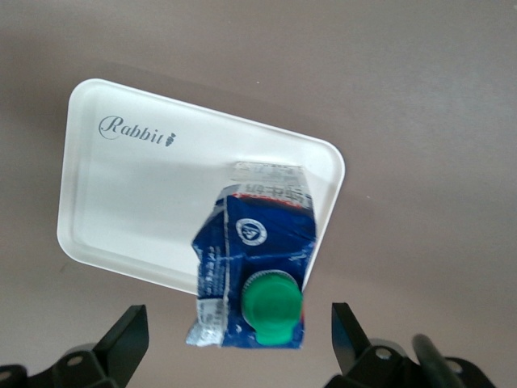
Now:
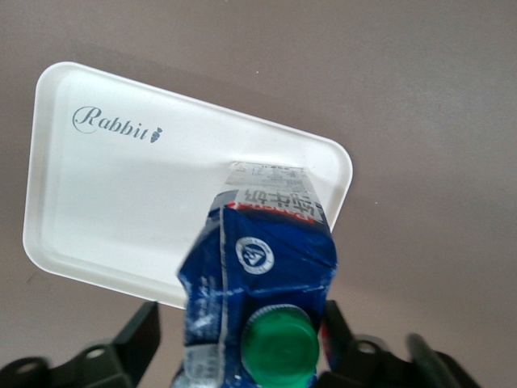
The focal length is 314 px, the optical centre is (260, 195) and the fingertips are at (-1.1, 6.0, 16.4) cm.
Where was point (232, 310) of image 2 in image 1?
[233, 271]
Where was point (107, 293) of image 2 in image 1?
[128, 281]
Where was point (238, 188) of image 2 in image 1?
[241, 183]
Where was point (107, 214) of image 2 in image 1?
[129, 210]
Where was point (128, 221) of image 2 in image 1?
[147, 215]
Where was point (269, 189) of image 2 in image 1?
[267, 184]
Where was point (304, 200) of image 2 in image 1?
[296, 192]
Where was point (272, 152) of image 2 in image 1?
[273, 153]
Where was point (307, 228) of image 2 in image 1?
[294, 212]
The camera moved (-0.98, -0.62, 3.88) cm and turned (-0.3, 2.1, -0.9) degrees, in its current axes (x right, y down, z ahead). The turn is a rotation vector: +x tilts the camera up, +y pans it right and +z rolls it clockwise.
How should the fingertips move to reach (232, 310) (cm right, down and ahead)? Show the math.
In image 1: (233, 271)
Lens distortion: small
With the camera's turn undone = (233, 271) rotated by (0.3, -2.1, 0.9) degrees = (220, 269)
Shift in y = 269 - 310 = -41 px
Pixels from centre = 269 - 195 = 74 px
Depth = (focal length · move down - pixels from centre · move ahead) / shift = (314 · (-0.62) - 74 · 3.88) / (-41) = (-194.68 - 287.12) / (-41) = -481.8 / (-41) = 11.8 cm
Right of the camera = (x - centre x) · depth / focal length = (232 - 260) · 11.8 / 314 = -1.1 cm
Down from the camera = (y - centre y) · depth / focal length = (310 - 195) · 11.8 / 314 = 4.3 cm
Offset = (right, down, depth) - fingertips = (-1.1, 4.3, 11.8) - (-1.1, 6.0, 16.4) = (0.0, -1.7, -4.6) cm
If I closed now, would that point be between the fingertips? no
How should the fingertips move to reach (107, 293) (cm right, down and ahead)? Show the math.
In image 1: (128, 281)
Lens distortion: small
With the camera's turn undone = (128, 281) rotated by (0.3, -2.1, 0.9) degrees = (113, 278)
Shift in y = 278 - 293 = -15 px
Pixels from centre = 278 - 195 = 83 px
Depth = (focal length · move down - pixels from centre · move ahead) / shift = (314 · (-0.62) - 83 · 3.88) / (-15) = (-194.68 - 322.04) / (-15) = -516.72 / (-15) = 34.4 cm
Right of the camera ≈ -17.1 cm
Down from the camera ≈ 11.0 cm
Offset = (right, down, depth) - fingertips = (-17.1, 11.0, 34.4) - (-1.1, 6.0, 16.4) = (-16.0, 5.0, 18.0) cm
If I closed now, would that point be between the fingertips? no
